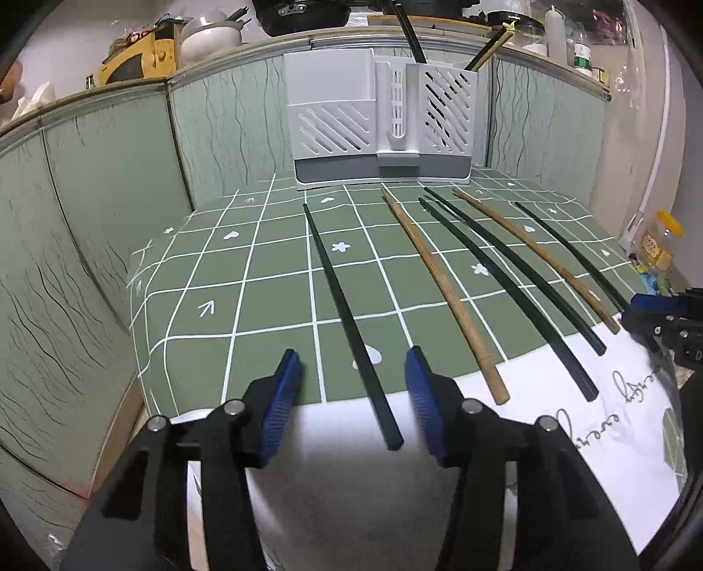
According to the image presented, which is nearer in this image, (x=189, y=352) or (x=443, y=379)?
(x=443, y=379)

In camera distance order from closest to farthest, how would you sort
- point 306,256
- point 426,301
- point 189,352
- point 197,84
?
point 189,352 < point 426,301 < point 306,256 < point 197,84

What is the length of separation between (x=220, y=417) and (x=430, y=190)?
0.306m

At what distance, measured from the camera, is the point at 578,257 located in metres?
0.192

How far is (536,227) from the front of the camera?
0.234 m

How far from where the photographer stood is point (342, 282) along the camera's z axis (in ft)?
0.582

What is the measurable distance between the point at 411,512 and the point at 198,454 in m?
0.077

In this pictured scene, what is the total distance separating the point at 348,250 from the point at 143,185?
69.1 centimetres

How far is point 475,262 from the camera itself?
18.8 centimetres

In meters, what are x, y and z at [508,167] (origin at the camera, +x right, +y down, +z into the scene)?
(0.430, -0.339, 0.594)

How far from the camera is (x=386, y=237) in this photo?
0.709 feet

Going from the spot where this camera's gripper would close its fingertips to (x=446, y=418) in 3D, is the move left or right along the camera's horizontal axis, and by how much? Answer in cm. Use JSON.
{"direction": "right", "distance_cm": 2.9}

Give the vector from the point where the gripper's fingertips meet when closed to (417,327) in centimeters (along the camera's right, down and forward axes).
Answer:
(3.7, -1.4, 1.6)

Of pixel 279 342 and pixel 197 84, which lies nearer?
pixel 279 342

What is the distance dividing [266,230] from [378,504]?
0.760 feet

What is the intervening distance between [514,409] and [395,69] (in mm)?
342

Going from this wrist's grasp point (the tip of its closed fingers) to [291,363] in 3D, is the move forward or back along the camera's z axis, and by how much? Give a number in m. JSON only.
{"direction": "back", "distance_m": 0.018}

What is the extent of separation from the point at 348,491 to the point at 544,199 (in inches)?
16.55

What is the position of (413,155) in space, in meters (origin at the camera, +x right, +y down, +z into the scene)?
(0.077, -0.169, 0.302)

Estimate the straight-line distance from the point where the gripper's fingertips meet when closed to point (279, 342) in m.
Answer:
0.041

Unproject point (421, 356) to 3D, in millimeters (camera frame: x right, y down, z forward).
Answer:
(30, 28, 111)

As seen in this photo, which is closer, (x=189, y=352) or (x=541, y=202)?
(x=189, y=352)

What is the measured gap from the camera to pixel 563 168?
21.89 inches

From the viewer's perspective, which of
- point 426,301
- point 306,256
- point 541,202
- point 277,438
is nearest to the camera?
point 277,438

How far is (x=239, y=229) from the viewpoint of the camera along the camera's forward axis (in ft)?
0.810

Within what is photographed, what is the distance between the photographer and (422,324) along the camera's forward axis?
0.148m

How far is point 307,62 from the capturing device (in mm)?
233
